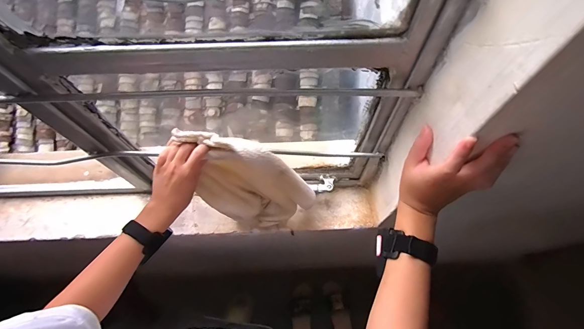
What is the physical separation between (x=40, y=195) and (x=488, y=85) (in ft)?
2.701

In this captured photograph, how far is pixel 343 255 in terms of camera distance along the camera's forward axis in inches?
49.92

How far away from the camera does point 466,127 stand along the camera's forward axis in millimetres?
272

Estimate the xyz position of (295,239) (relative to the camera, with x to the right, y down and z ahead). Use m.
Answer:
(0.014, 0.328, 1.273)

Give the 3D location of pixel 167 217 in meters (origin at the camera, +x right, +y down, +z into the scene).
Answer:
(-0.196, 0.083, 0.458)

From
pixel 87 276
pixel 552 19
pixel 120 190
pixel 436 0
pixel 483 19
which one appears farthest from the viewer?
pixel 120 190

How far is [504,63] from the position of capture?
0.215m

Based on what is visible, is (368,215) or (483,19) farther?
(368,215)

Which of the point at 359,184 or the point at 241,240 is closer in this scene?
the point at 359,184

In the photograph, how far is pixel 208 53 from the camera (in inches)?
12.27

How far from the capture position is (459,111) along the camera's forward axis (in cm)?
27.8

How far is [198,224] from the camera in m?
0.615

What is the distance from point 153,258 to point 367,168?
0.873 meters

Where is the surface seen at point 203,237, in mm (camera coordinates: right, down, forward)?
(-353, 291, 1159)

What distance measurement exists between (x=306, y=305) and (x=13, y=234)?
994mm

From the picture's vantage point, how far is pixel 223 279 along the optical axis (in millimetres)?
1185

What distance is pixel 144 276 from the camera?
3.430 ft

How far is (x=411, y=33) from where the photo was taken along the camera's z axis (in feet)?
0.956

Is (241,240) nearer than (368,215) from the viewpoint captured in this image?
No

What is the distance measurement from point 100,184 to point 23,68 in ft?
1.262

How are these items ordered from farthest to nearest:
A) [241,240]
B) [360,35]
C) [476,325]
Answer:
[476,325]
[241,240]
[360,35]

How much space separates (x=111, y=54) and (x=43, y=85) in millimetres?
117

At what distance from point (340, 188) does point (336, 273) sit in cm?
75.0
